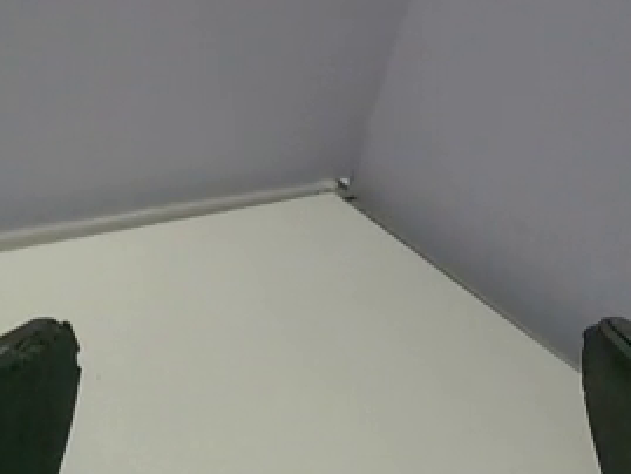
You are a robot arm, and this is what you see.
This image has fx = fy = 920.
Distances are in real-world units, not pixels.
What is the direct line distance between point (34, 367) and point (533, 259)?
0.95 m
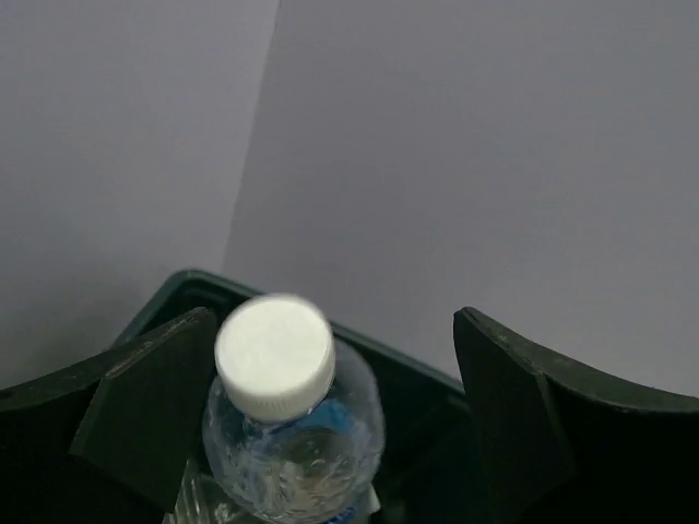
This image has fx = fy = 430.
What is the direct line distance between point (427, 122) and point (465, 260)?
0.15 m
